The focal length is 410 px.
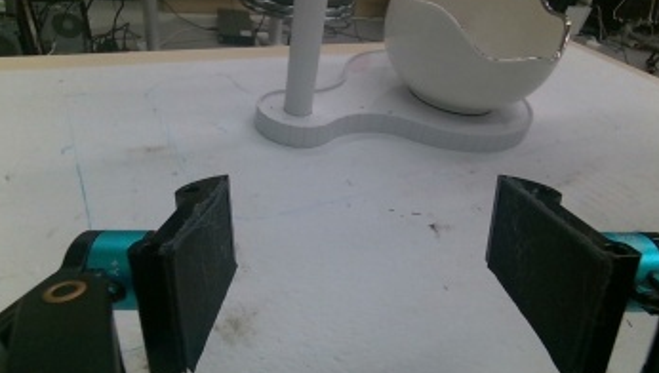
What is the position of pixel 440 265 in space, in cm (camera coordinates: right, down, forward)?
(5.8, 4.2, 21.6)

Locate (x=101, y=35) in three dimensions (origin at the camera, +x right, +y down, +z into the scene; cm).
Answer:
(-98.5, -65.5, 179.1)

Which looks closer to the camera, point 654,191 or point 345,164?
point 345,164

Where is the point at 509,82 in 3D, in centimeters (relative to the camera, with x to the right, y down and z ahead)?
(12.6, -7.2, 29.2)

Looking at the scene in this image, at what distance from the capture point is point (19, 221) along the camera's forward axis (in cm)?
19.4

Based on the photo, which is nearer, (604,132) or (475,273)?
(475,273)

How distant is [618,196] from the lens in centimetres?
30.0

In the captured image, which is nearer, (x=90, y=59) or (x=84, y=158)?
(x=84, y=158)

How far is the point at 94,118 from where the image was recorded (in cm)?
27.2

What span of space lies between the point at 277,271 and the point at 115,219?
8.6 cm

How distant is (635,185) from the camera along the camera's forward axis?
0.318 m

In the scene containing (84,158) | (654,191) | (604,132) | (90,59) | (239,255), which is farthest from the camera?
(604,132)

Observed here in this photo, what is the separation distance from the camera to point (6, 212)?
0.649 feet

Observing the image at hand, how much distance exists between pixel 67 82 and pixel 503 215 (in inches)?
12.61

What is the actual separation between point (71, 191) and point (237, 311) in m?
0.117

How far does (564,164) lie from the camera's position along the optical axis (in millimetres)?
325

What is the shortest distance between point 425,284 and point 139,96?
0.242m

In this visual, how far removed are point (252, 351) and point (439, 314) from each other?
87 millimetres

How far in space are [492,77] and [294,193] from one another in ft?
0.525

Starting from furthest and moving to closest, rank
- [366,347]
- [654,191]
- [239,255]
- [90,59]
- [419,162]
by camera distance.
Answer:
1. [90,59]
2. [654,191]
3. [419,162]
4. [239,255]
5. [366,347]

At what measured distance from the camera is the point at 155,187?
0.749ft

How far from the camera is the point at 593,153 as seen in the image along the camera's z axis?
0.349 meters

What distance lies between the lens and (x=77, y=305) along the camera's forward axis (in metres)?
0.061
